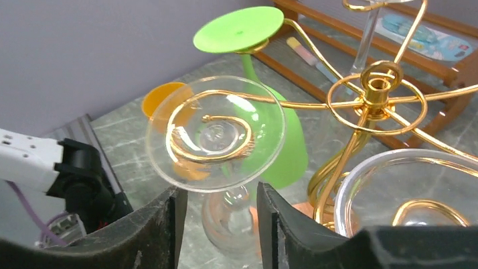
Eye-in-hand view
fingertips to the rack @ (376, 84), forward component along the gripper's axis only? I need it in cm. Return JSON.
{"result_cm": 6.1}
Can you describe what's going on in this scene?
A gold-coloured metal stand with curved arms holds several clear and coloured stemmed glasses. A black gripper reaches in from the bottom of the view, close to a clear glass. Behind the stand are a grey surface, a plain wall and a brown wooden frame with some items near it.
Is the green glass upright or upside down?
The green glass is upside down, with its round base at the top.
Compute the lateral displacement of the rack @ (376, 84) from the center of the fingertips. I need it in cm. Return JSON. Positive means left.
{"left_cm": -9.1}
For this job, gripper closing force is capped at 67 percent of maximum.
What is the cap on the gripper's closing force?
67 percent of maximum
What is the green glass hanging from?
The gold metal stand
